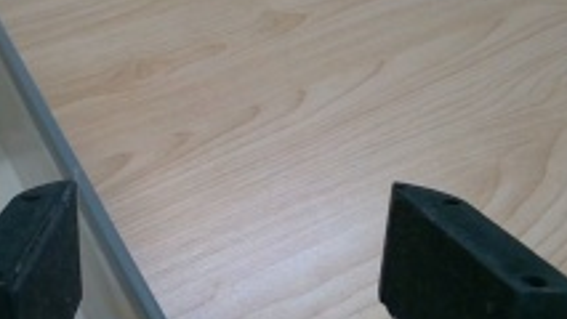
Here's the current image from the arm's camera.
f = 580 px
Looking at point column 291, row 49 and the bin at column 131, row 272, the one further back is point column 291, row 49.
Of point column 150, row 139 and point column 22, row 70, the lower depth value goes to point column 22, row 70.
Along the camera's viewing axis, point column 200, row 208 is 29 centimeters out.
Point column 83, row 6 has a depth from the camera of 38 centimeters.
